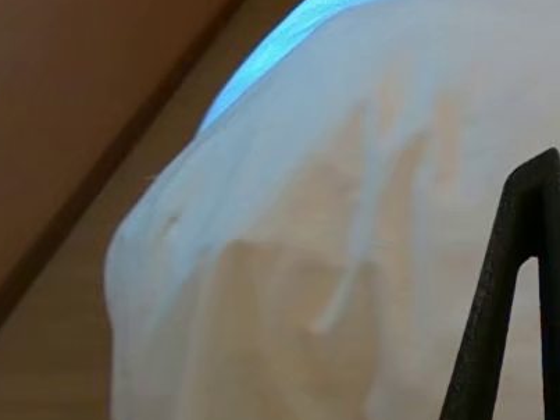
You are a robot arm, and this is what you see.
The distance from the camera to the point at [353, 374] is 49.0 cm.
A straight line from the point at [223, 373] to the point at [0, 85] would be 120.8 cm long.
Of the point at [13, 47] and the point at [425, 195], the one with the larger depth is the point at [13, 47].
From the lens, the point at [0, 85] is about 160.6 cm away.
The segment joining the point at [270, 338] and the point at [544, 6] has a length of 25.1 cm.
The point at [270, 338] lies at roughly 49.5 cm from the camera.
